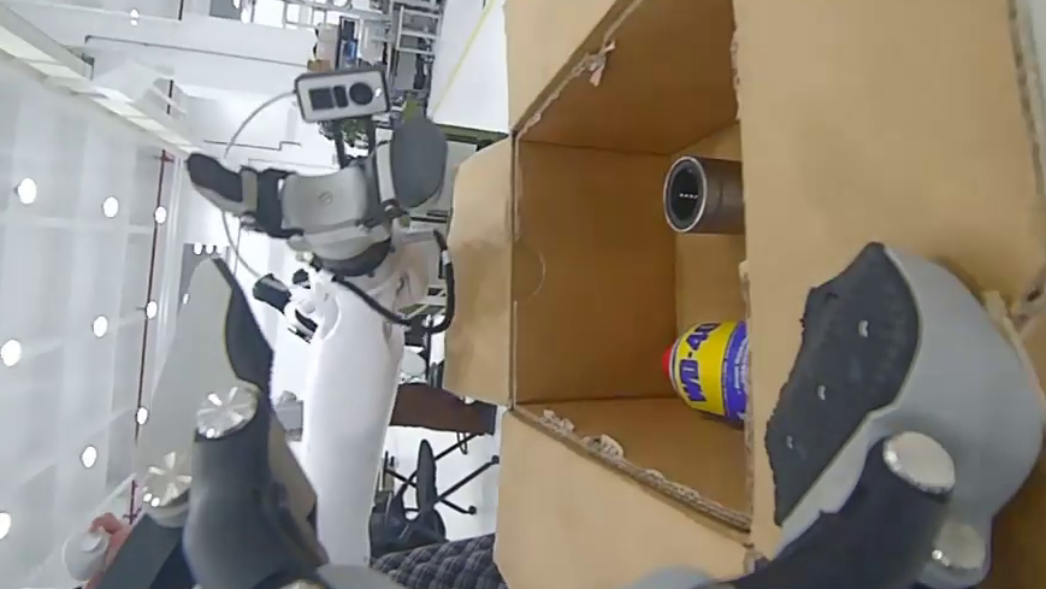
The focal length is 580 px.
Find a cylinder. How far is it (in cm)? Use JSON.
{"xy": [699, 194], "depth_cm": 37.0}
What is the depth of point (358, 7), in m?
5.210
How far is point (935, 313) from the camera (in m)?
0.076
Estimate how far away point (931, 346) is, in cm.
7.3
